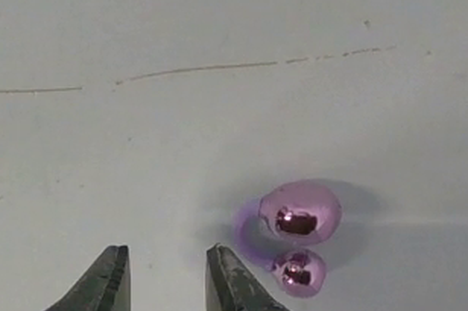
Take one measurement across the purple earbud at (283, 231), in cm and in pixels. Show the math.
True span ~ 2.5 cm
Edge pixels: (273, 271), (297, 182)
Span in the image = sqrt((297 - 273)**2 + (271 - 182)**2) = 92 px
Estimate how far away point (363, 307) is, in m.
0.180
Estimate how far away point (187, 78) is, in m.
0.157
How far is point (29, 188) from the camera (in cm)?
16.4
